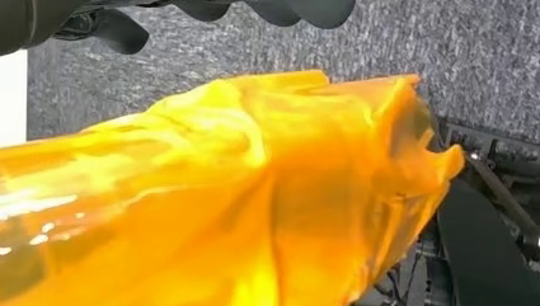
* **range offset the surface at (48,62) behind the surface at (369,12):** 309 millimeters
* **d(the surface at (369,12), the surface at (182,39)):** 255 millimeters
* **the surface at (5,114) camera range:** 924 millimeters
* **farther from viewpoint the surface at (178,53) vs the surface at (358,37):** the surface at (178,53)
* **nearer to lens (the surface at (182,39) / the surface at (475,117)):** the surface at (475,117)
